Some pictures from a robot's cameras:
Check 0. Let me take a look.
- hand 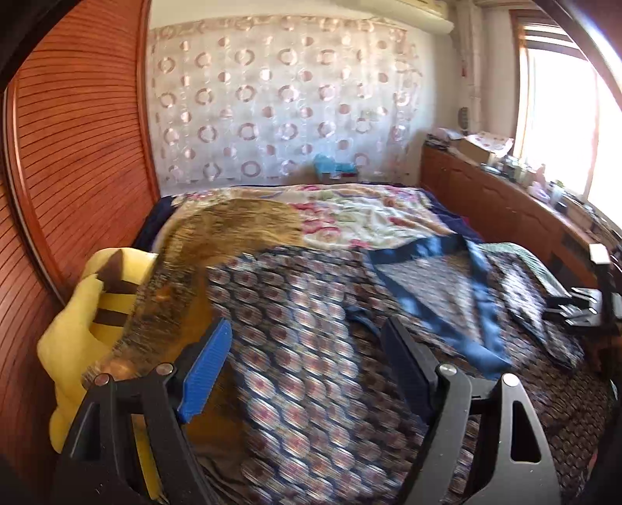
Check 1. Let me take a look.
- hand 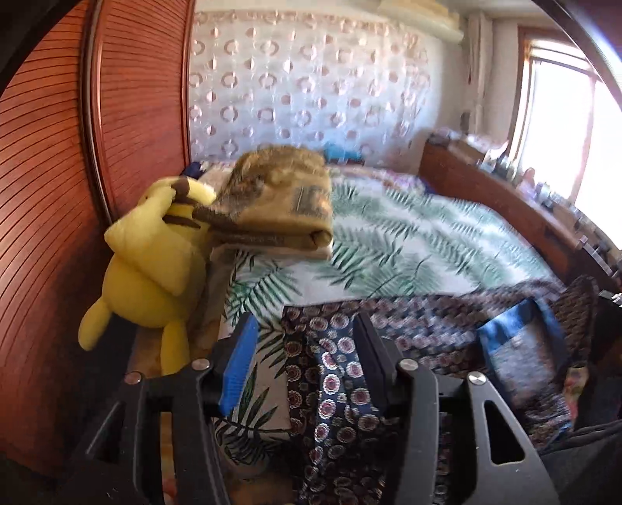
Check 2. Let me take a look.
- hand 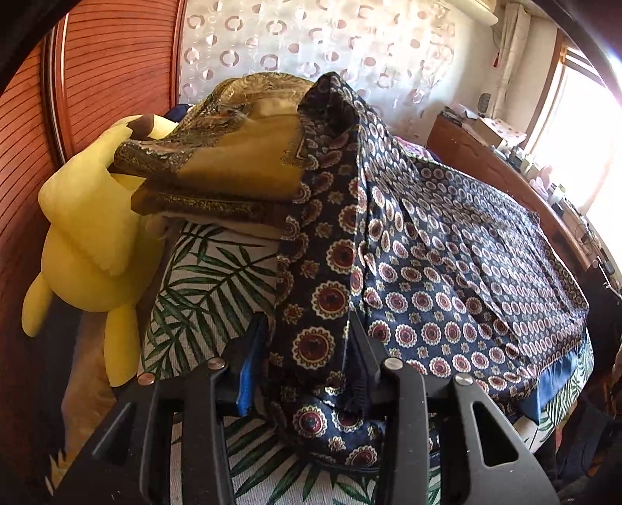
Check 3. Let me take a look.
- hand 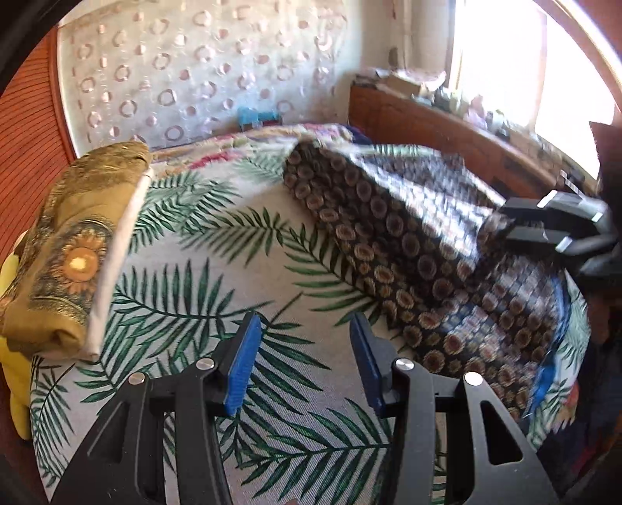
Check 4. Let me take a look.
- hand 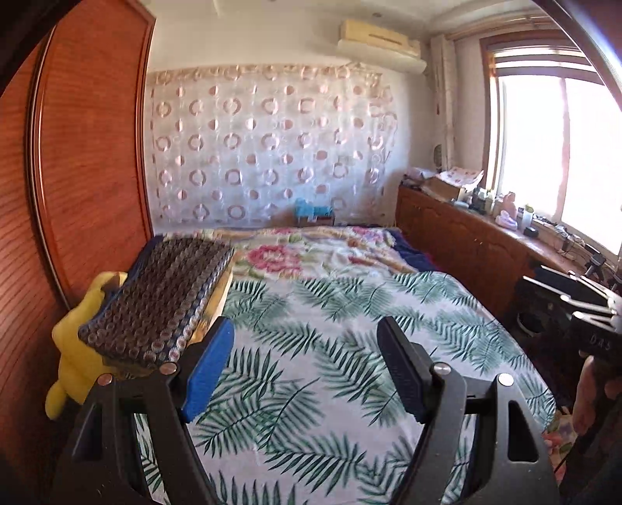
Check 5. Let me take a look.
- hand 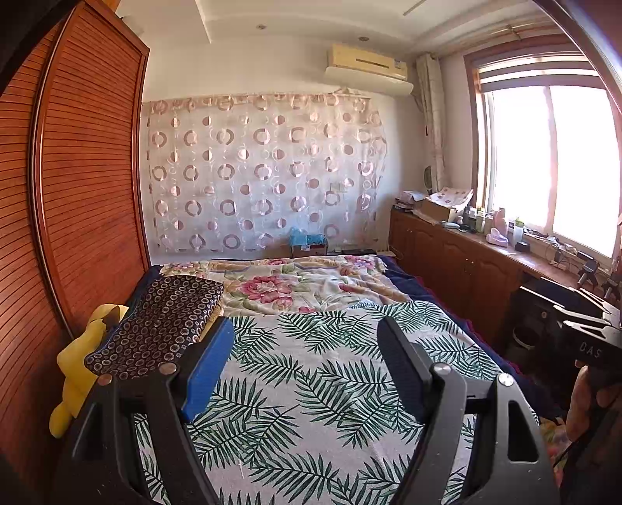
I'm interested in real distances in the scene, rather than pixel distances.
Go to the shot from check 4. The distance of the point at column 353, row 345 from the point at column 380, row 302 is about 0.4ft.
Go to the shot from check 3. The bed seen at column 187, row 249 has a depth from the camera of 0.7ft.
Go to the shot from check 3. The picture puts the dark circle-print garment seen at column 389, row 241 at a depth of 0.6ft.
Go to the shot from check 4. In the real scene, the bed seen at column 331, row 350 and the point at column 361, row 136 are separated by 6.7ft, point to point.
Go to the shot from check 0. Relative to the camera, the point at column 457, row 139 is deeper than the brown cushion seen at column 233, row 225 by 4.0ft.
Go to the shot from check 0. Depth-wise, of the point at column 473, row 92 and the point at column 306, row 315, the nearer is the point at column 306, row 315.
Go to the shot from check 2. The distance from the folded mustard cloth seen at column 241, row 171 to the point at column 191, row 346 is 0.3ft.
